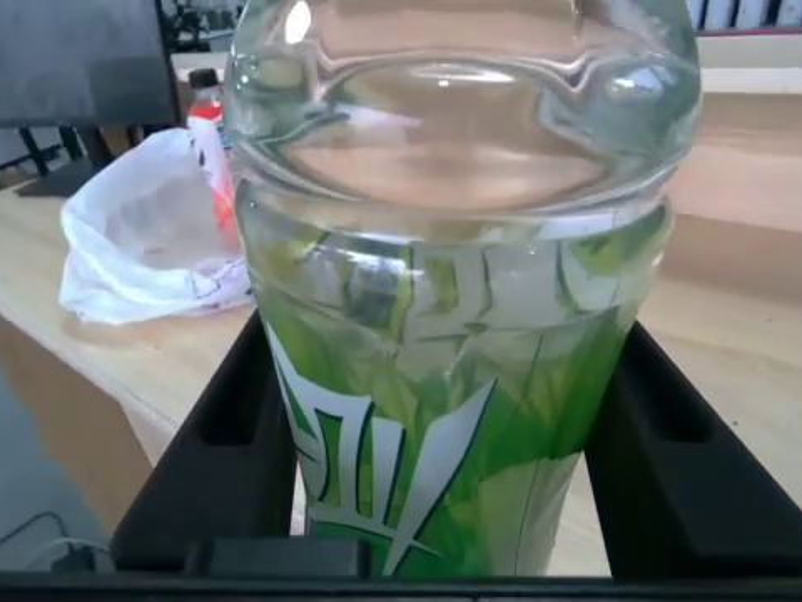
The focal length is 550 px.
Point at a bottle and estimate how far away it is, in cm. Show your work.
Position in the image: (206, 109)
Opposite edges: (198, 69), (221, 231)
Size in the image = √((221 − 198)² + (231 − 69)²) = 164 px
Physical size ≈ 17.7 cm
Distance = focal length × physical size / size in the image = 550 × 17.7 / 164 = 59.4 cm
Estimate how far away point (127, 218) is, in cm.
66.2
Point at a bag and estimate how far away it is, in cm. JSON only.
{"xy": [136, 223], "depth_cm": 67.1}
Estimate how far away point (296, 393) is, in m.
0.086
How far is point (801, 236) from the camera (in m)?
0.522
